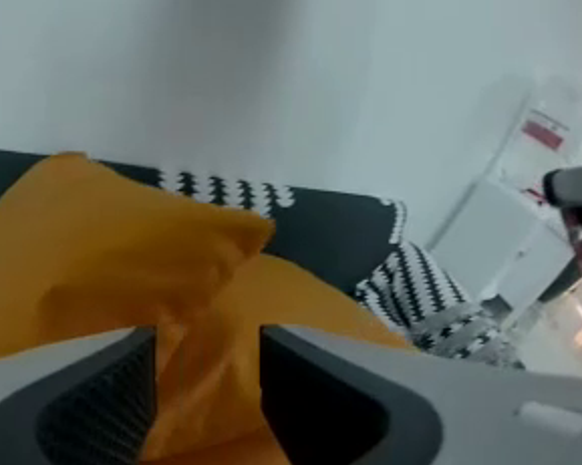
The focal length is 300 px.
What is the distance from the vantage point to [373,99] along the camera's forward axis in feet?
2.26

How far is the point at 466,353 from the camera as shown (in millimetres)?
816

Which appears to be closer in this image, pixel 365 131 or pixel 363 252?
pixel 365 131

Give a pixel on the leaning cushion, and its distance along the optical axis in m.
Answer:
[71, 258], 0.183 m

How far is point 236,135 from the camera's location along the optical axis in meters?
0.57

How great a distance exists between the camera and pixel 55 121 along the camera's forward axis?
1.237 ft

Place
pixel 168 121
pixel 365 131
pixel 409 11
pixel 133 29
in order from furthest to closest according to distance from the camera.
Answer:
pixel 365 131, pixel 409 11, pixel 168 121, pixel 133 29

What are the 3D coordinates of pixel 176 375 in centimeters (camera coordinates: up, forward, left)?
(-13.2, 25.4, 9.7)

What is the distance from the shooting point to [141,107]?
0.44 metres

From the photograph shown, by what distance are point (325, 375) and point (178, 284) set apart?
153 millimetres

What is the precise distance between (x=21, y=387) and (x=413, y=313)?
100.5 cm

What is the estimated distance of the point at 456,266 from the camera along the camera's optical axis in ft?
4.34

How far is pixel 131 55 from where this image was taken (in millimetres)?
377

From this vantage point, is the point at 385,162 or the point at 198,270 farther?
the point at 385,162

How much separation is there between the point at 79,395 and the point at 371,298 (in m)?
1.02

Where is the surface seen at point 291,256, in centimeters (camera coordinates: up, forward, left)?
(-5.9, 75.1, -0.1)

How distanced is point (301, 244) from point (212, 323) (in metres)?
0.46

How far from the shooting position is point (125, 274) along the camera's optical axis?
19.1 centimetres
